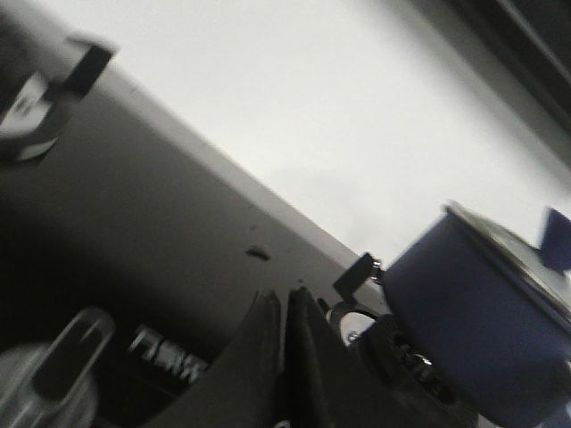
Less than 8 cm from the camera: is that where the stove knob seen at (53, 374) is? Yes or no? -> No.
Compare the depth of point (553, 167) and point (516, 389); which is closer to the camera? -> Point (516, 389).
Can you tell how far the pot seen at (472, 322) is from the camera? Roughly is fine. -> 29 cm.
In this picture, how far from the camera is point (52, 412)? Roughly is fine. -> 18 cm.
